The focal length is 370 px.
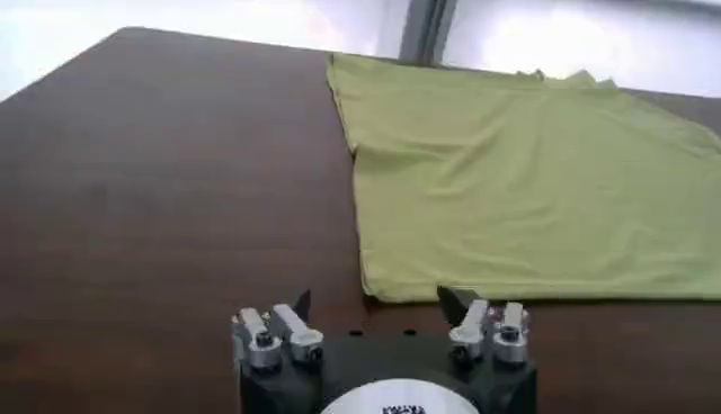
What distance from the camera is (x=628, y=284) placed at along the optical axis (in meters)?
0.281

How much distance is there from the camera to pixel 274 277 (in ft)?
0.808

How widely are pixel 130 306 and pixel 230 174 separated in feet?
0.464

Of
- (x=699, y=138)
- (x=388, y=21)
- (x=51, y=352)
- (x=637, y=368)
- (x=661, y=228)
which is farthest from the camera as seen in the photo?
(x=388, y=21)

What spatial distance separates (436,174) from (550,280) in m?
0.142

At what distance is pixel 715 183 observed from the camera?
1.426 ft

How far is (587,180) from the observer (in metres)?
0.399

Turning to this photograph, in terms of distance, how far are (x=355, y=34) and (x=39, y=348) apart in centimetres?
75.9

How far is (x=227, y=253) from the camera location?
25.6 cm

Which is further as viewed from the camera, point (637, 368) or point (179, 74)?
point (179, 74)

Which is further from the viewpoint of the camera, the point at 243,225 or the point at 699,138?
the point at 699,138

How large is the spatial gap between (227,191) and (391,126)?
21.1 cm

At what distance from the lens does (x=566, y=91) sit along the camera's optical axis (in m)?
0.616

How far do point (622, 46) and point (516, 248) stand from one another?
84.1cm

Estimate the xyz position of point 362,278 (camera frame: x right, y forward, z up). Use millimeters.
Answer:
(3, 253, -48)

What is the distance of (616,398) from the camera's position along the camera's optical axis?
210 mm

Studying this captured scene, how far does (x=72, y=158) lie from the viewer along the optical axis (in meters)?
0.317

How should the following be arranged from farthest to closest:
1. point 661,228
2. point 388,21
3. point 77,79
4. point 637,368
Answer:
point 388,21 > point 77,79 > point 661,228 > point 637,368

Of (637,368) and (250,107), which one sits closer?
(637,368)

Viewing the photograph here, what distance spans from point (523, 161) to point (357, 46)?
20.67 inches

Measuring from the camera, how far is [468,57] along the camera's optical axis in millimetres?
855

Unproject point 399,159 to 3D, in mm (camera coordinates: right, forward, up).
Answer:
(42, 379, 49)

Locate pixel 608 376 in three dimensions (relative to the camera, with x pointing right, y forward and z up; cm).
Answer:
(15.0, 22.0, -10.1)
